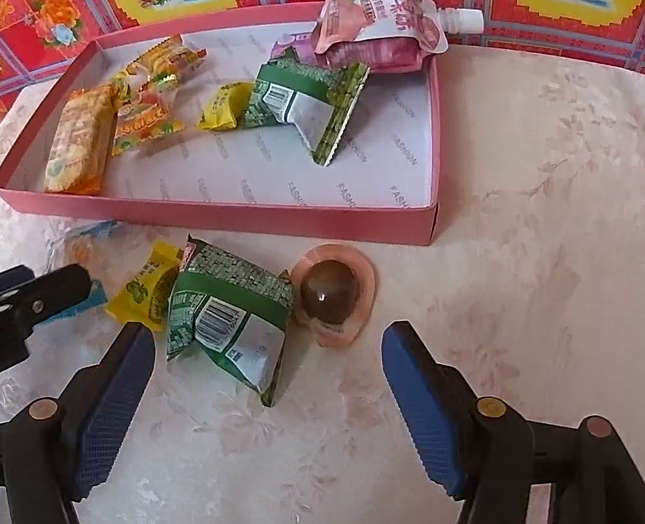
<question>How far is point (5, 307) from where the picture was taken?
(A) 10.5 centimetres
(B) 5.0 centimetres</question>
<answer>(A)</answer>
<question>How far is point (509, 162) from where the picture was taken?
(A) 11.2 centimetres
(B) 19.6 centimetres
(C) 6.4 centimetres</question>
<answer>(B)</answer>
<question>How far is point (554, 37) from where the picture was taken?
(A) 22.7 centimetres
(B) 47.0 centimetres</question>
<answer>(A)</answer>
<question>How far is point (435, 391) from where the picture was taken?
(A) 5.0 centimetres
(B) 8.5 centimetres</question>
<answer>(B)</answer>
